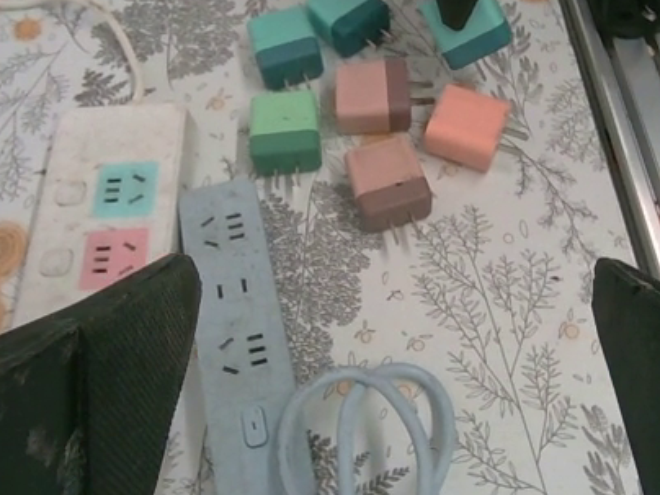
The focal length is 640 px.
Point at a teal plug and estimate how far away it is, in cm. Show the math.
Location: (468, 30)
Edges: (432, 38), (500, 8)
Apparent size = √((500 − 432)² + (38 − 8)²) = 74 px
Physical size ≈ 4.5 cm
Distance from the camera = focal length × physical size ÷ apparent size = 640 × 4.5 ÷ 74 = 38.9 cm
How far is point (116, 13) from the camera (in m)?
0.464
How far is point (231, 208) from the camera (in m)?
0.356
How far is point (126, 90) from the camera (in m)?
0.430
